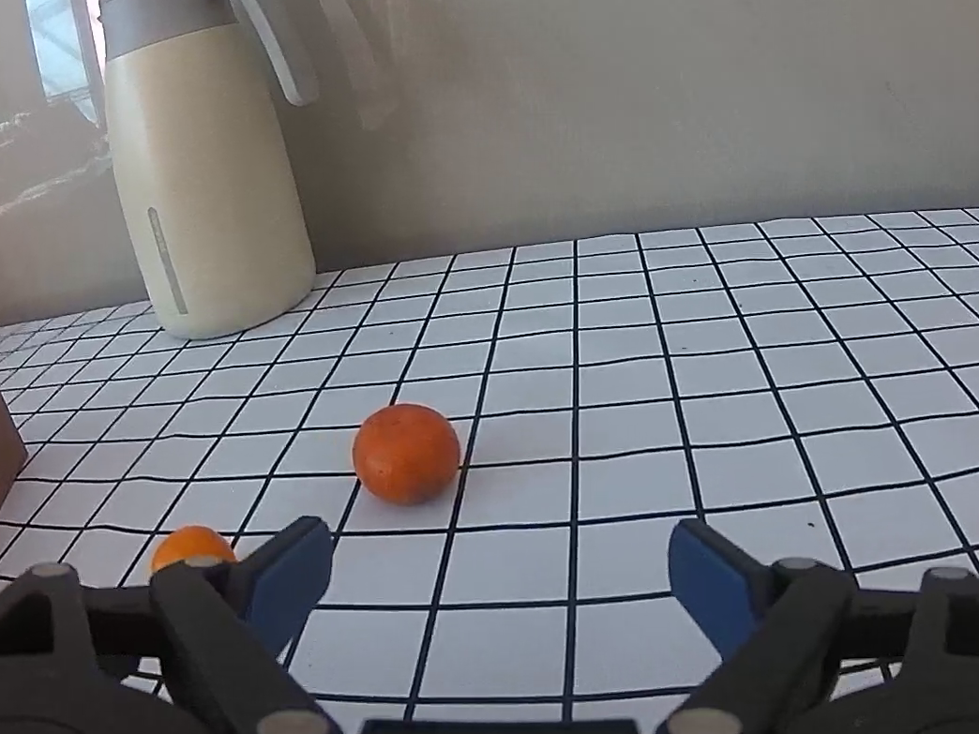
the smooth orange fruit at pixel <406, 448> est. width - 1.7 in.
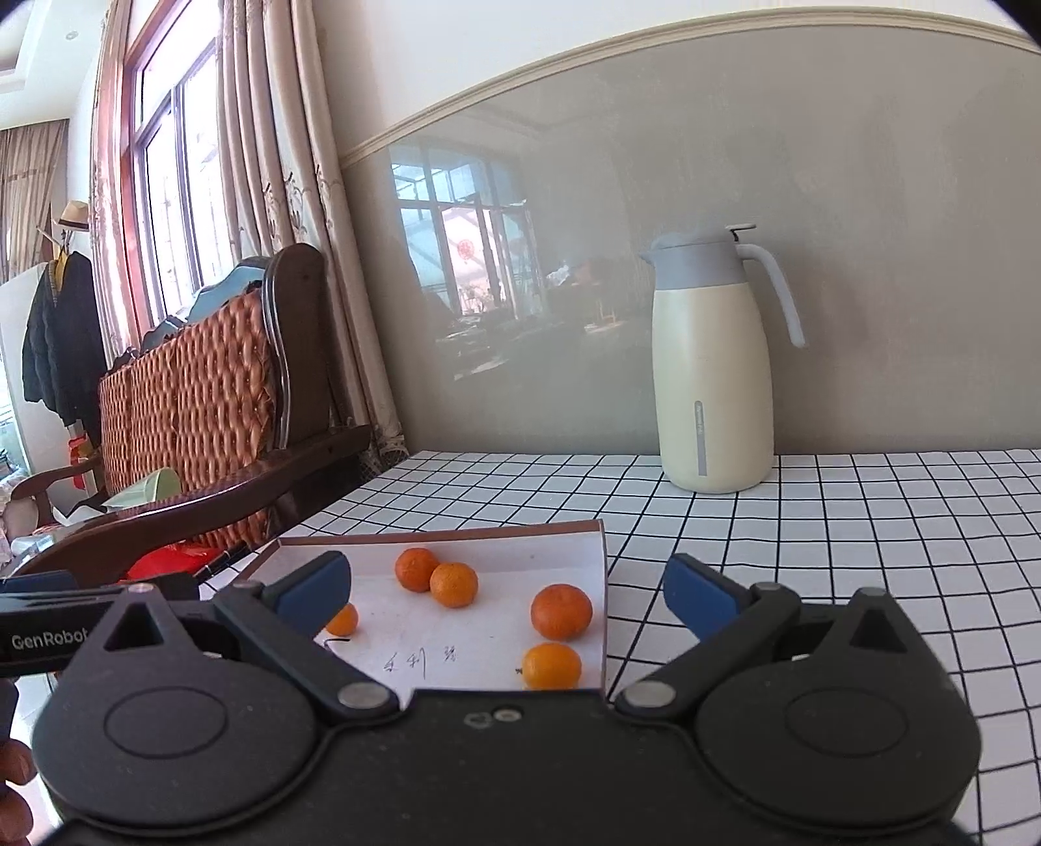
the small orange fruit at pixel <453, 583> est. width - 1.5 in.
